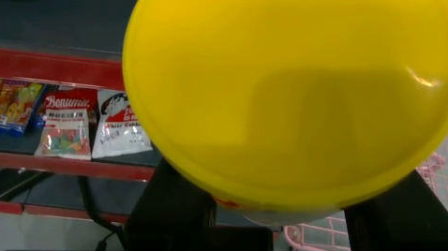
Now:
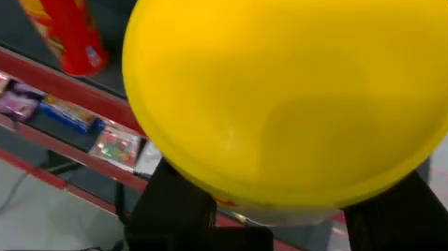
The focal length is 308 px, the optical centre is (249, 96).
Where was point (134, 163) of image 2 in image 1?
[90, 150]
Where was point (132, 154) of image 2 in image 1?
[85, 141]
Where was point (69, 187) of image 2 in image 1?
[29, 209]
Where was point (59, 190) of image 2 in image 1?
[18, 216]
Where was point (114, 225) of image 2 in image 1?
[90, 232]
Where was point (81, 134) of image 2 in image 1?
[18, 137]
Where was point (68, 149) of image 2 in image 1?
[9, 158]
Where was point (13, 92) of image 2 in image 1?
out of view
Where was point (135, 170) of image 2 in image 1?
[92, 157]
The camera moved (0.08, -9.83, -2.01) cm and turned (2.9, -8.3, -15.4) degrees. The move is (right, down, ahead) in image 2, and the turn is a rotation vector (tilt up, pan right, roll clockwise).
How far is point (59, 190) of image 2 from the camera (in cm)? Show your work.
In image 1: (18, 216)
Lens distortion: small
With the camera's turn undone = (18, 216) rotated by (-2.9, 8.3, 15.4) degrees = (55, 166)
Disparity in y = 166 − 190 = -24 px
Pixels from centre = 166 − 96 = 70 px
Depth = (focal length × move down − pixels from centre × move ahead) / disparity = (308 × (-9.83) − 70 × (-2.01)) / (-24) = (-3027.64 − (-140.7)) / (-24) = -2886.94 / (-24) = 120.3 cm
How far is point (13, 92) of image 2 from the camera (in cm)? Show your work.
In image 1: out of view, so can't triangulate
Estimated depth ≈ 86.7 cm
